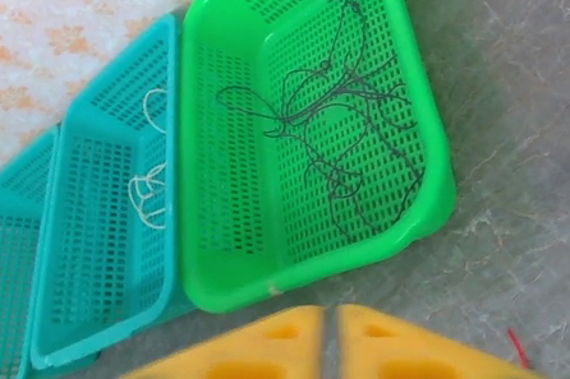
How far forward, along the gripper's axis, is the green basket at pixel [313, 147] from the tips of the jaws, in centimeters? 38.2 cm.
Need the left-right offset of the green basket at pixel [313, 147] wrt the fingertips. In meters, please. Left by 0.018 m.
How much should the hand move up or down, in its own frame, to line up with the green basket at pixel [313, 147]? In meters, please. Down by 0.155 m.
